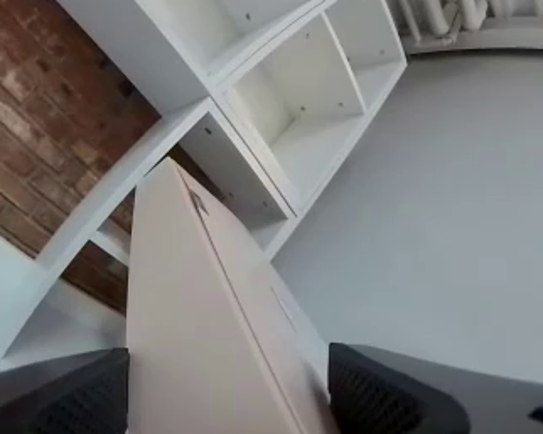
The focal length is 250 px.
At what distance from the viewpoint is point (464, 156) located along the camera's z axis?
81.0cm

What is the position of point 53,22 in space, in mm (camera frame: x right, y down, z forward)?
(-454, -436, 354)

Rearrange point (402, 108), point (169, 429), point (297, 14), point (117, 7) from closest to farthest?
point (169, 429)
point (117, 7)
point (297, 14)
point (402, 108)

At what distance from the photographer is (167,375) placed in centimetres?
7.3

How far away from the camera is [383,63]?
0.728m

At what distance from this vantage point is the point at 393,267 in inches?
27.60

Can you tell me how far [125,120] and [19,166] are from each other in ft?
0.860

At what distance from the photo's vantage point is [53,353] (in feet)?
0.992

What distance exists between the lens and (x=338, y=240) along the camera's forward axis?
84.6cm

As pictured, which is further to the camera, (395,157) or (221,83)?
(395,157)

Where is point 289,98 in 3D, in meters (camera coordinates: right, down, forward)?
(0.056, -0.339, 0.702)

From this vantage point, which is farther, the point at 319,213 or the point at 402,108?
the point at 402,108

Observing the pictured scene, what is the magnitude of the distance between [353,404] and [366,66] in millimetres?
931

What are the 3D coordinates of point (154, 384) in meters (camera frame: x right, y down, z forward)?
(-0.039, 0.058, 0.072)

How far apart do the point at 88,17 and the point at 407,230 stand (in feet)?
3.083

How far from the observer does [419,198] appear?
2.624 ft

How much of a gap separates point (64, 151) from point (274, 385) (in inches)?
24.49

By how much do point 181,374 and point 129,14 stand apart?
41.8cm

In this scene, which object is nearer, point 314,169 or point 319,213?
point 314,169

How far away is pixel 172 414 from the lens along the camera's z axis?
6.2 centimetres

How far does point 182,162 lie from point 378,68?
65.6 centimetres

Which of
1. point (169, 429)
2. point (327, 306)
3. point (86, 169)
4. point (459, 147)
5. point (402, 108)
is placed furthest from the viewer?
point (402, 108)

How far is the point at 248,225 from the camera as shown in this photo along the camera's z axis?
21.15 inches
